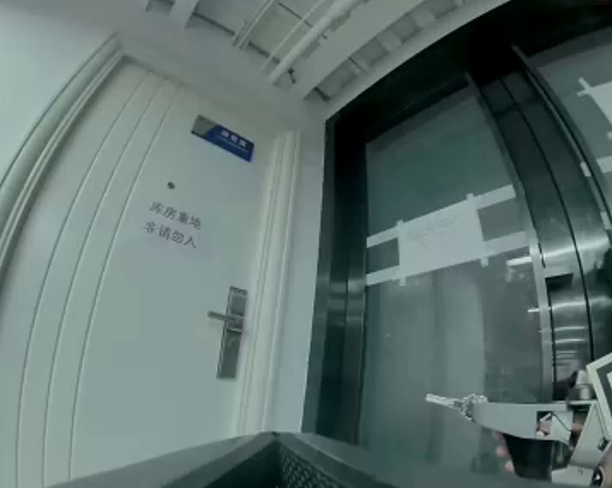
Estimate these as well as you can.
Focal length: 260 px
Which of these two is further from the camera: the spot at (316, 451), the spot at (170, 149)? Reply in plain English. Looks like the spot at (170, 149).
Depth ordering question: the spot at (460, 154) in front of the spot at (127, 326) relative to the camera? No
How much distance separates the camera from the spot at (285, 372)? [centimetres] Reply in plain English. It's roughly 90.1 cm from the lens.
